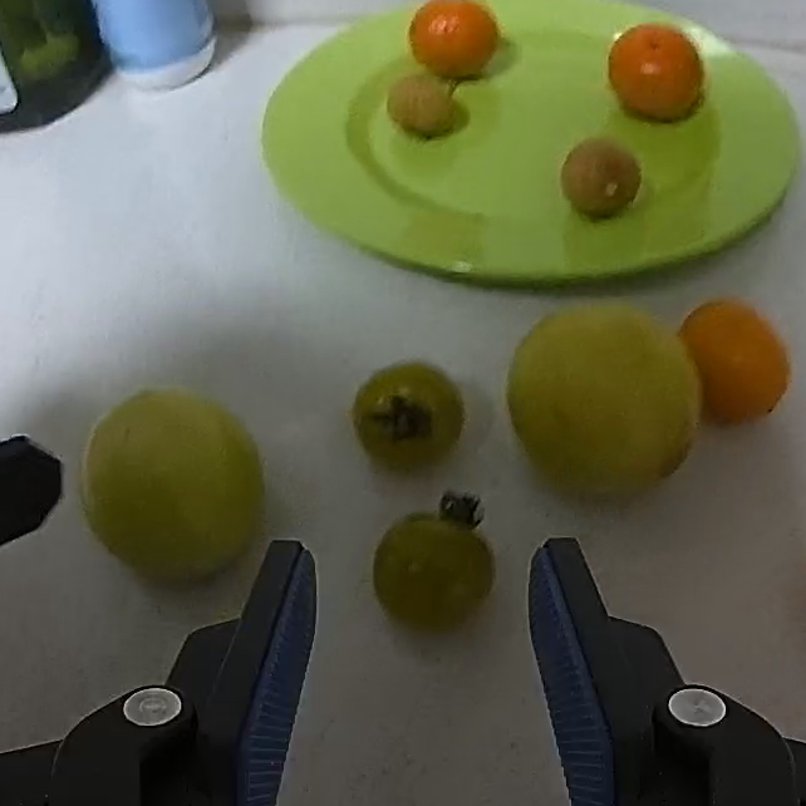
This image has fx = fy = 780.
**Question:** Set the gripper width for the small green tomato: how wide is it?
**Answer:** roughly 1.1 in

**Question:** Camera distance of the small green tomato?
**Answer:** About 6.8 in from the camera.

